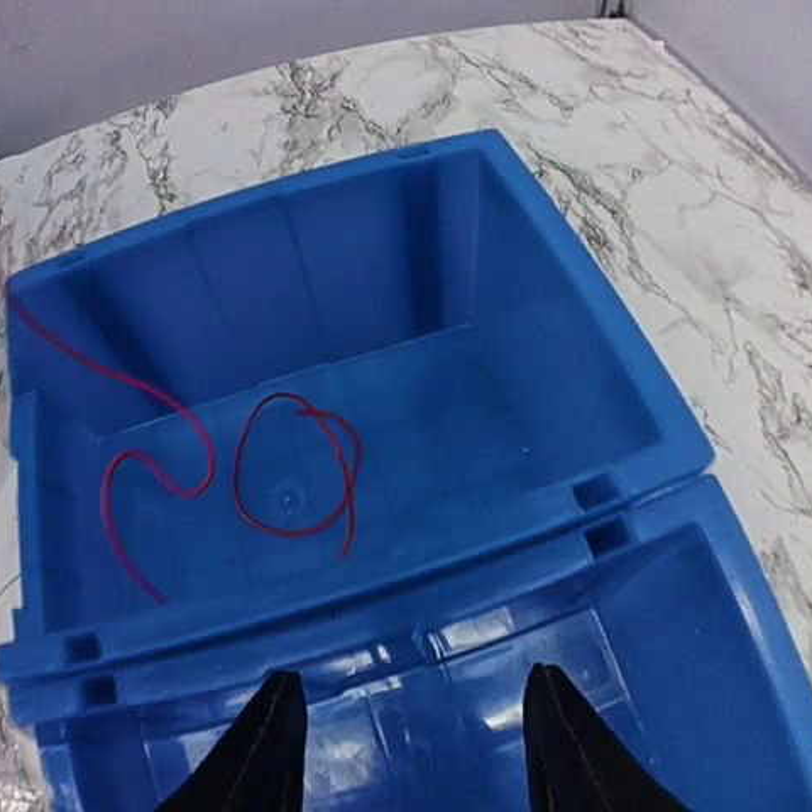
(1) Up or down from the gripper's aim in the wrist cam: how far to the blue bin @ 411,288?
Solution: 19 mm up
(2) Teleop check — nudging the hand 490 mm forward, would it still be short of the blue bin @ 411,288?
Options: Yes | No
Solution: No
